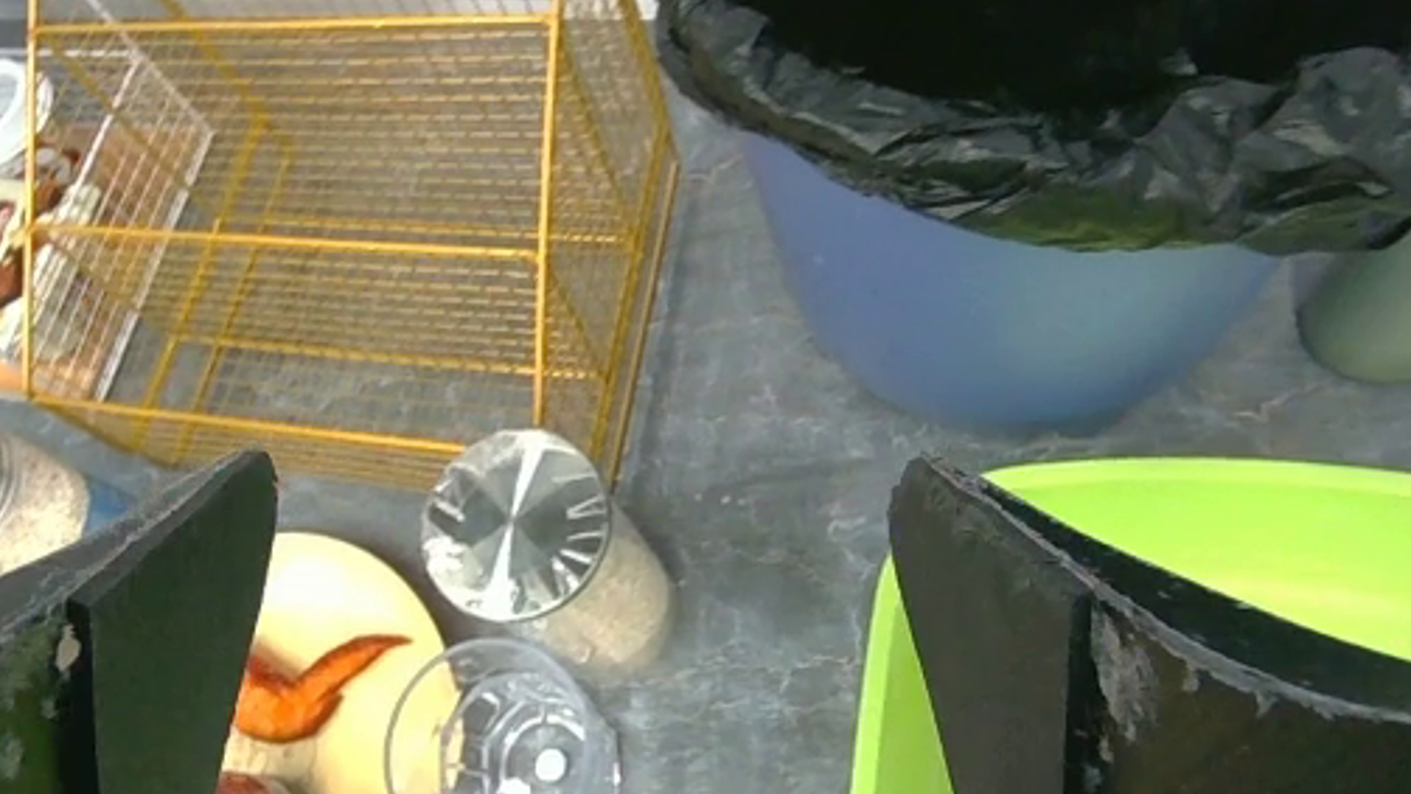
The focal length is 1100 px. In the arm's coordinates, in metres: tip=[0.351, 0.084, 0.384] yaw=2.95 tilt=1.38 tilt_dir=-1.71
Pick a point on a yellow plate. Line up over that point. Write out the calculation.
Yellow plate: pixel (332, 593)
Spot straight below the gripper: (798, 779)
Offset right in the image: about -0.220 m
Offset up in the image: about 0.094 m
Image right, in the arm's axes = (cos(yaw), sin(yaw)) = (cos(2.95), sin(2.95)) = (-0.982, 0.190)
Image up, in the arm's axes = (-sin(yaw), cos(yaw)) = (-0.190, -0.982)
Move = offset right * image right + offset up * image up = -0.220 * (-0.982, 0.190) + 0.094 * (-0.190, -0.982) = (0.198, -0.134) m
Target = tip + move = (0.351, 0.084) + (0.198, -0.134) = (0.549, -0.050) m
Length of the move = sqrt(0.198^2 + (-0.134)^2) = 0.239 m
Lined up to begin with (within 0.02 m)? 0.239 >= 0.02, so no
